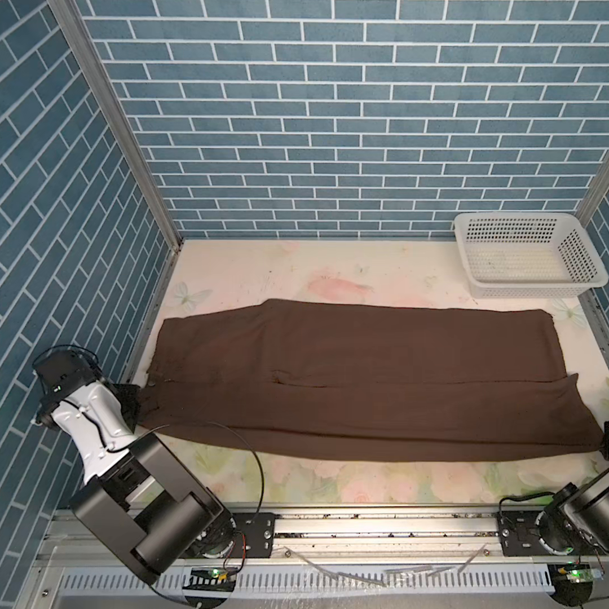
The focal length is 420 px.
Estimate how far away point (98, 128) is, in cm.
91.5
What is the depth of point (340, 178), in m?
1.107
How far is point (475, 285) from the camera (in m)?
1.019
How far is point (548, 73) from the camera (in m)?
0.895
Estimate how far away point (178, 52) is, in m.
0.862
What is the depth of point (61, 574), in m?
0.719
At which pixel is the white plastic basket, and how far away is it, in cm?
(504, 255), 120.0 cm
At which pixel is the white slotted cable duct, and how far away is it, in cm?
(248, 582), 71.2 cm
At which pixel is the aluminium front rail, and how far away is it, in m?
(54, 537), 0.757 m
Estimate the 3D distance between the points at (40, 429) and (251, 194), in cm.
69.2
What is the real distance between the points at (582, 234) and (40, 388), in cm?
127.5
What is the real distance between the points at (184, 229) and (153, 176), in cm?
19.8
